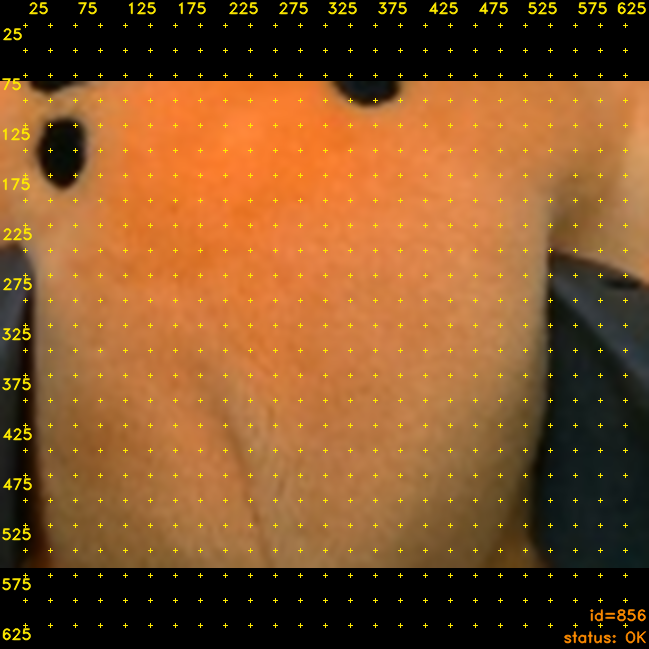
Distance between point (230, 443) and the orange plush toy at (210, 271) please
About 1.2 cm.

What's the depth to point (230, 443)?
About 8.0 cm.

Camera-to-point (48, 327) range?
About 8.2 cm.

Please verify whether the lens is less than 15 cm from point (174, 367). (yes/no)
Yes.

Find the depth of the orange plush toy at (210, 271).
About 8.0 cm.

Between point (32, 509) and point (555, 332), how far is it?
About 4.3 cm.

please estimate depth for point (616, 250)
About 10.1 cm.

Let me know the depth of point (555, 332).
About 9.0 cm.

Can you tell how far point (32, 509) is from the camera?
About 8.3 cm.

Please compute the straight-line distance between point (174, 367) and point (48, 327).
About 1.1 cm.

